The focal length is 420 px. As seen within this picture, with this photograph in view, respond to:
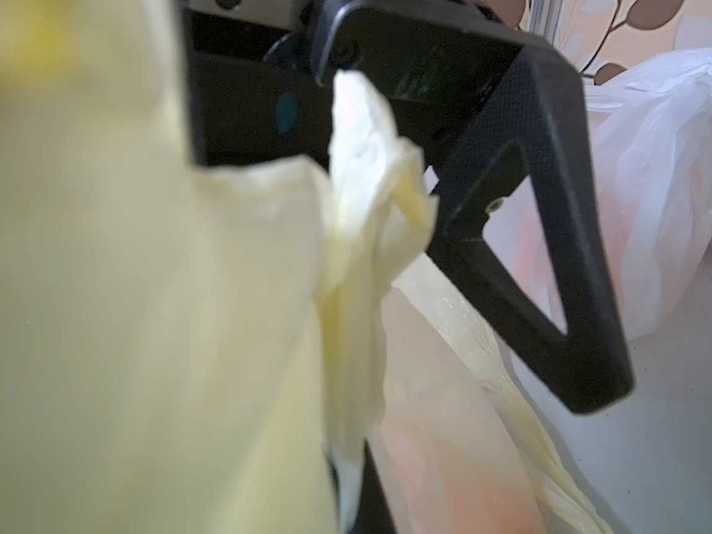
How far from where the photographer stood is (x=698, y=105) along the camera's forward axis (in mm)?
337

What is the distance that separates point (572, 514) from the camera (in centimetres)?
34.6

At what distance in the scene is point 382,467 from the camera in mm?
346

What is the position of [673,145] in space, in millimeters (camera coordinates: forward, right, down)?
(338, 252, -92)

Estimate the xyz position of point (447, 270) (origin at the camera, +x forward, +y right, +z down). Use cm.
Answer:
(13.1, 2.8, 0.0)

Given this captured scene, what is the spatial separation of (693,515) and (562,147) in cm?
37.3

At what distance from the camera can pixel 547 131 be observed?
0.104 m

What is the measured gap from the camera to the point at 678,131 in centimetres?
33.7

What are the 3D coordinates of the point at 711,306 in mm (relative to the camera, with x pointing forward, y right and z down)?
(461, 373, 37)

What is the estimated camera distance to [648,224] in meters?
0.352

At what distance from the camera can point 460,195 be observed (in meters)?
0.127

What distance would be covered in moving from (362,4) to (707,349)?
496 millimetres

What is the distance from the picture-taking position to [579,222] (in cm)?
9.6

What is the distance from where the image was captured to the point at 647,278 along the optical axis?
36.0cm
